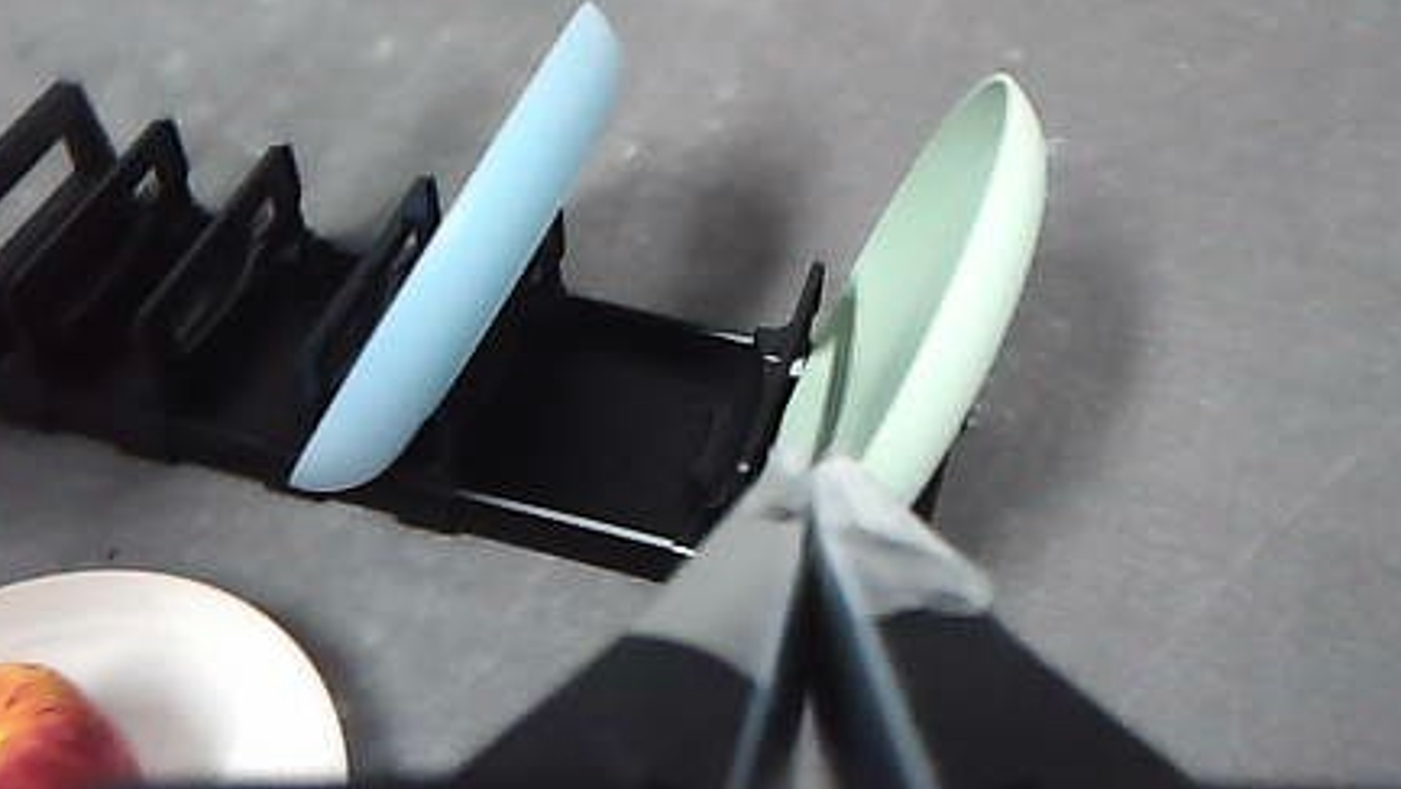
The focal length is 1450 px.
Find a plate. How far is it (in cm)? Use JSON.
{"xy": [486, 237], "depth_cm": 43.4}
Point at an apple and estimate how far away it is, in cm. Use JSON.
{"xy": [4, 738], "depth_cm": 42.5}
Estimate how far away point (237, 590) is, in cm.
53.3
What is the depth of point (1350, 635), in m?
0.531
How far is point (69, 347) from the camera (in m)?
0.572
